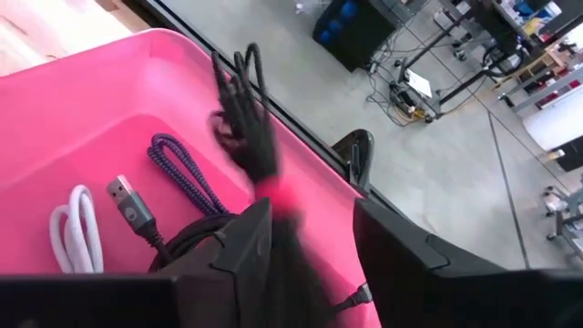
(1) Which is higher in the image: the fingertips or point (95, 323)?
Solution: In the image, the fingertips appear higher than point (95, 323).
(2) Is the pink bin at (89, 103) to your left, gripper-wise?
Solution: yes
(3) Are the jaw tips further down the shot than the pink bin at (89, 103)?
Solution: Yes.
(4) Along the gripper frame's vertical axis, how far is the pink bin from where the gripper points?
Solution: About 2.9cm up.
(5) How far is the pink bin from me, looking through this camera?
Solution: 16.5cm from the camera.
